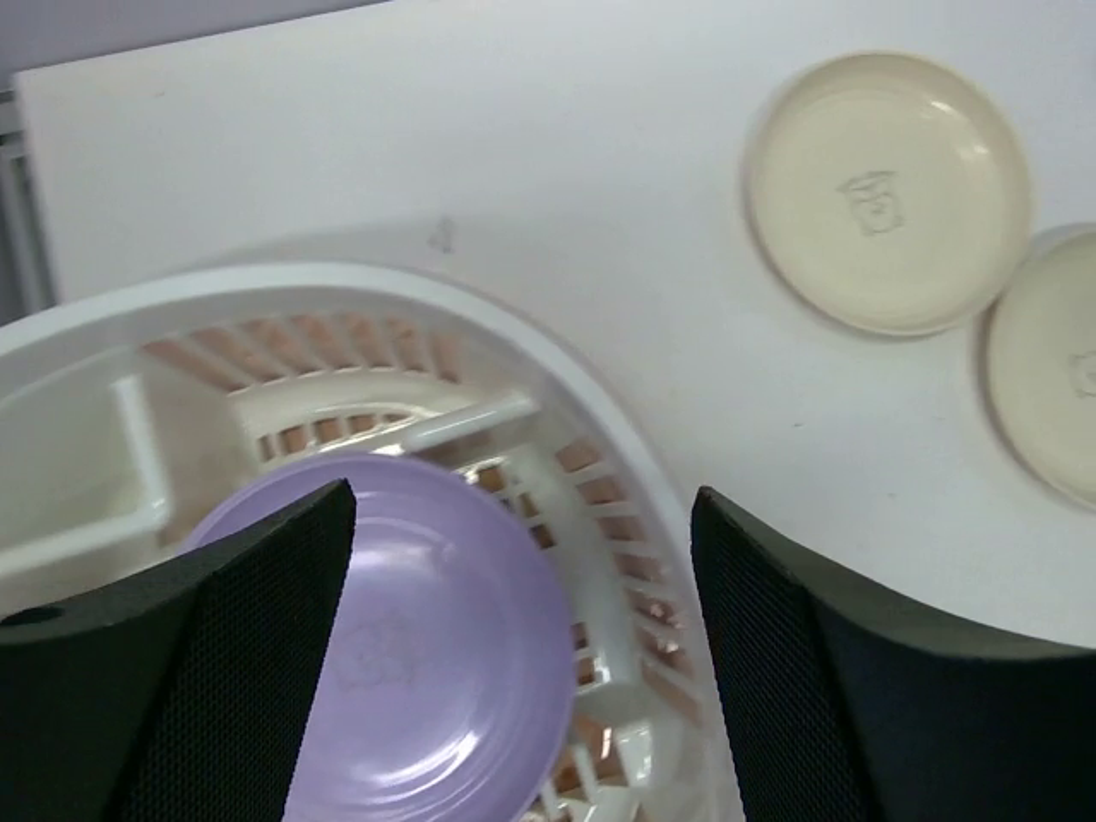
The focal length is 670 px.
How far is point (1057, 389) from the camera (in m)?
0.460
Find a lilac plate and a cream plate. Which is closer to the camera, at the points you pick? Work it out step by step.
Lilac plate: at (439, 718), depth ≈ 34.2 cm
Cream plate: at (887, 184), depth ≈ 46.7 cm
Comparison: 34.2 < 46.7
Closer: lilac plate
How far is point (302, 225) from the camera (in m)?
0.443
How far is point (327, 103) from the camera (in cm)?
45.3
